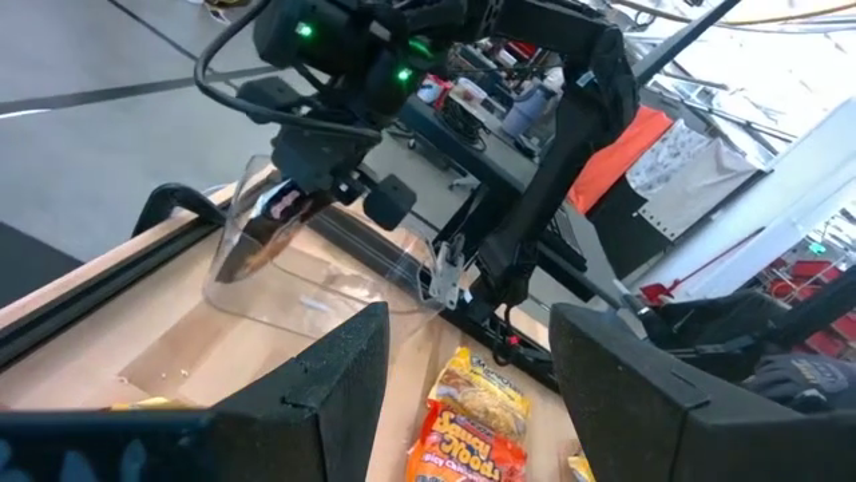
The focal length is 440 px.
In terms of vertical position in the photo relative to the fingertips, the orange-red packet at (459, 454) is further down.
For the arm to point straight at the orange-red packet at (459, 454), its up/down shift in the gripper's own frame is 0.294 metres down.
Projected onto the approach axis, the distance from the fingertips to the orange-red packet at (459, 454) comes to 0.244 metres.
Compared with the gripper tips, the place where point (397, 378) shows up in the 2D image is lower.
